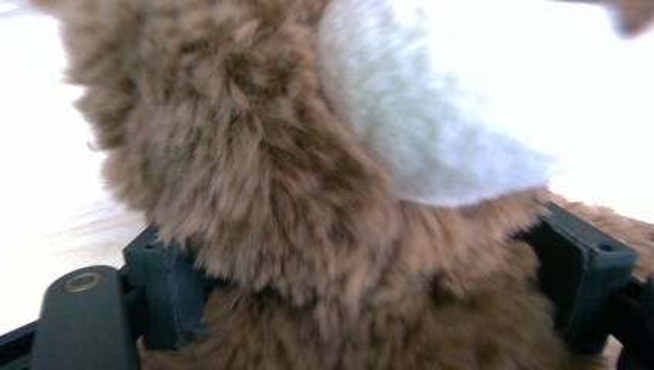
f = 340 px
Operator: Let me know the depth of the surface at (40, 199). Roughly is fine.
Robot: 13 cm
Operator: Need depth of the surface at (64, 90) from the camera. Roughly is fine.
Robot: 14 cm
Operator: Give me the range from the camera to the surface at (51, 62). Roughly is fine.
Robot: 14 cm
